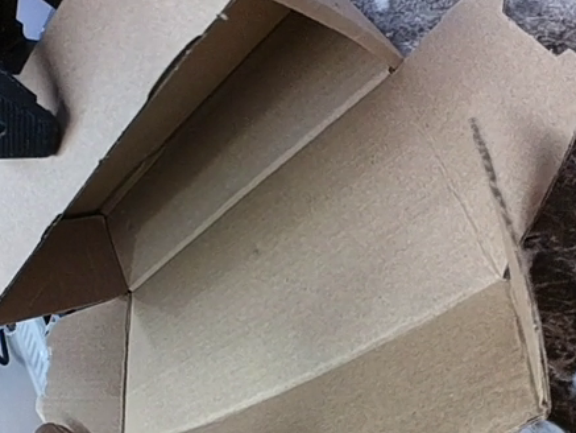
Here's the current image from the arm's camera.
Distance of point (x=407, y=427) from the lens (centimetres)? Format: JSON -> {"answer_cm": 8.6}
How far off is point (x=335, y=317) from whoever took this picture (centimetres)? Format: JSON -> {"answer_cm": 13.7}
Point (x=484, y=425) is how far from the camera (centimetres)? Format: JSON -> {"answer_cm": 7.2}
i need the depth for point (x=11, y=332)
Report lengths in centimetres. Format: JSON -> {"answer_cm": 33.8}
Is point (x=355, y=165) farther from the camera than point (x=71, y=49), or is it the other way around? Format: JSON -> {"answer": "point (x=355, y=165)"}
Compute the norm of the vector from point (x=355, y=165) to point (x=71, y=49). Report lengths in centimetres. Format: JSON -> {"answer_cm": 9.7}
